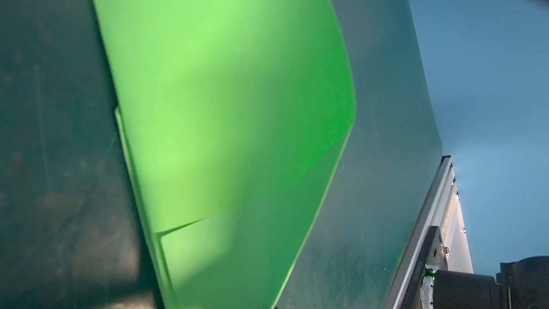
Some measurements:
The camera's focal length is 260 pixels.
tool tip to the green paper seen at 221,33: 10.2 cm
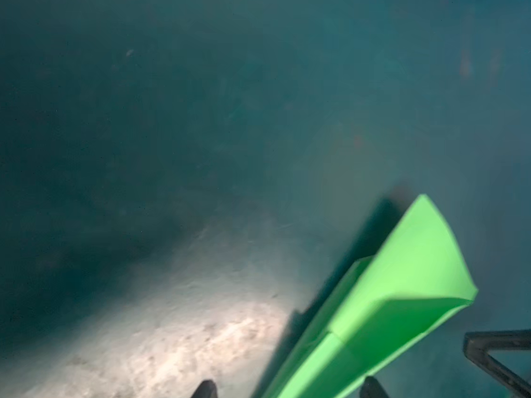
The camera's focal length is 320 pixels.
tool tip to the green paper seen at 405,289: 14.2 cm
